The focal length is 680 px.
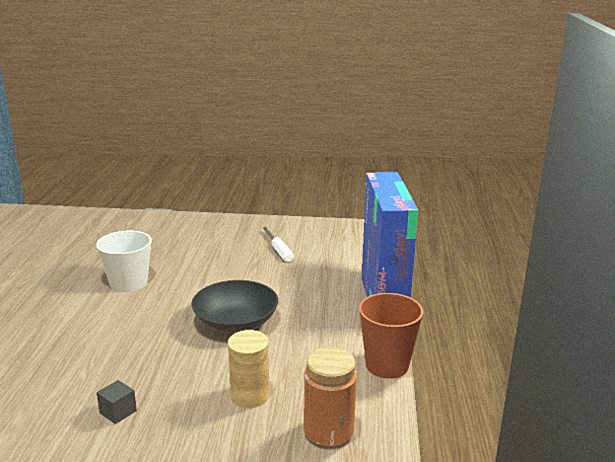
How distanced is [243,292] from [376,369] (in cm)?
28.0

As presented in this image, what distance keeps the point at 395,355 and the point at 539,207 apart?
624 mm

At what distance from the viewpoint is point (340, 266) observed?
125.8 centimetres

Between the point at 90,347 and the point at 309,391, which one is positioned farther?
the point at 90,347

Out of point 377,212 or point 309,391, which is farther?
point 377,212

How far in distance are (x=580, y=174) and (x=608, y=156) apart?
4.95 inches

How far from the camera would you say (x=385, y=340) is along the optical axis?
0.917 m

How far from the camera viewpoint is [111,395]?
0.866 metres

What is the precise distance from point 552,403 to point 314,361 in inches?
25.32

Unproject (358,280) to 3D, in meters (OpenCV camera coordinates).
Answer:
(0.090, 0.088, 1.208)

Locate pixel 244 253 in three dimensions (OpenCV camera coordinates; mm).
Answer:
(-119, 42, 1302)

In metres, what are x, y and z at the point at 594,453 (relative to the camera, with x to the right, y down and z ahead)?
(0.432, 0.334, 1.020)

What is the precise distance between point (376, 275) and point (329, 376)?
0.290 metres

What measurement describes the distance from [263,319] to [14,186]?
6.739ft

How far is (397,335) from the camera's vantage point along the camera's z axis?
2.989 ft

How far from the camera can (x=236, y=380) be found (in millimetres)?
883

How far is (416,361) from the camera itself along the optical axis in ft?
7.063

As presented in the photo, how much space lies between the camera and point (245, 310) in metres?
1.107

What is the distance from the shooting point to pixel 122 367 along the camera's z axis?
973 millimetres

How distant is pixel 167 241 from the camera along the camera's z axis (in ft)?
4.416
